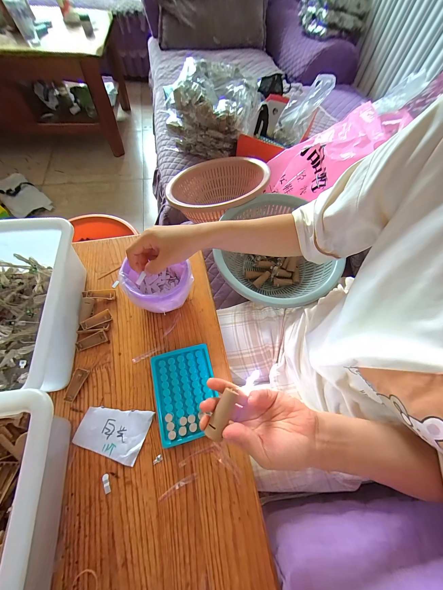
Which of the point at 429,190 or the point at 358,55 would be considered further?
the point at 358,55

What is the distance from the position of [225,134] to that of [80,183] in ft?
3.443

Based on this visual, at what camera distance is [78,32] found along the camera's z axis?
3.496 feet

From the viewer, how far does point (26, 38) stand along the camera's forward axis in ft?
3.299

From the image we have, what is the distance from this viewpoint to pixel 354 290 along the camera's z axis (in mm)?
304

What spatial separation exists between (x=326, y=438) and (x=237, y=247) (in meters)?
0.276

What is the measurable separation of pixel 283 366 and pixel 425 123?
36.2 centimetres

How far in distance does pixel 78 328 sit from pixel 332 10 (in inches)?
60.74

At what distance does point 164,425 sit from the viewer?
1.052ft

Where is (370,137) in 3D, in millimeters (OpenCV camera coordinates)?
(324, -342, 472)

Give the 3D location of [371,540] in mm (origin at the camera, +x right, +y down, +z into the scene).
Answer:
(186, 305, 271)

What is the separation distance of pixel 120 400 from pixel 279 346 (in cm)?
29.2

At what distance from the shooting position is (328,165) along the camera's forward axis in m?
0.490

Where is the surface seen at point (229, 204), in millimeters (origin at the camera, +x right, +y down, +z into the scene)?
(18, -210, 506)

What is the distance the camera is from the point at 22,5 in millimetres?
903

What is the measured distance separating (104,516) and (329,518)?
314 mm

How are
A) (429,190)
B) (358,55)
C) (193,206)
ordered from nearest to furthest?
1. (429,190)
2. (193,206)
3. (358,55)

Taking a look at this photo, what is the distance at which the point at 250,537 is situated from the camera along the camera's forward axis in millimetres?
284

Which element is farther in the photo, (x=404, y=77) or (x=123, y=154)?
(x=123, y=154)

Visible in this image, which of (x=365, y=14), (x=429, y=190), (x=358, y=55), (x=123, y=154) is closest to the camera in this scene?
(x=429, y=190)

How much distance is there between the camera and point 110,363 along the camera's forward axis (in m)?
0.372

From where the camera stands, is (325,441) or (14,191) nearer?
(325,441)

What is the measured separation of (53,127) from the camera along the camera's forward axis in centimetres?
125.1
